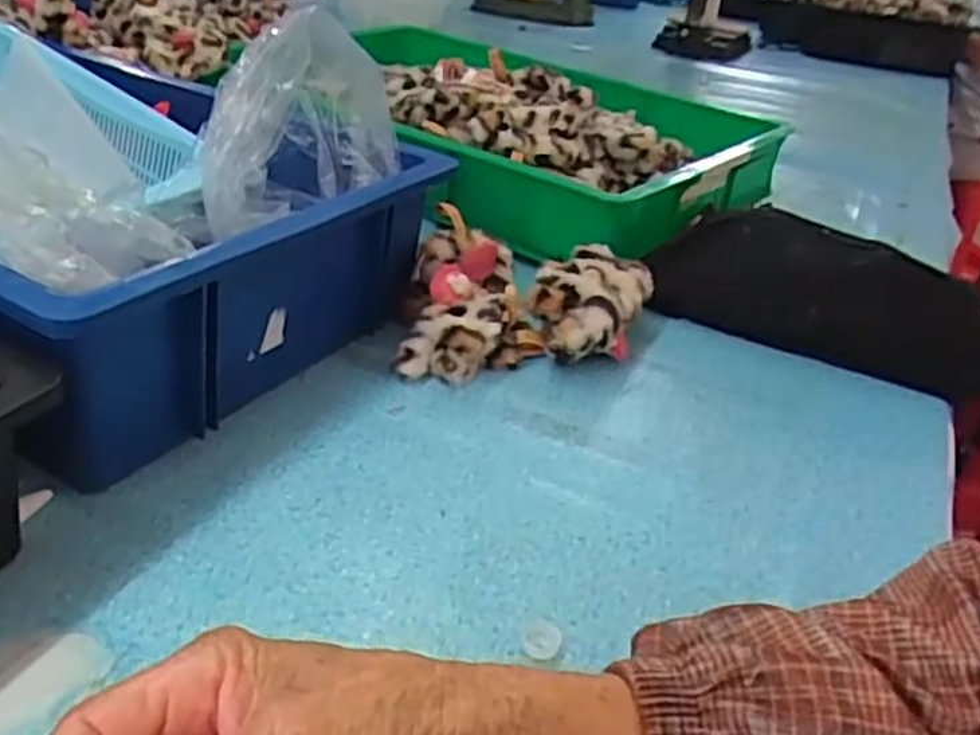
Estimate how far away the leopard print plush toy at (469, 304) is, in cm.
59.6
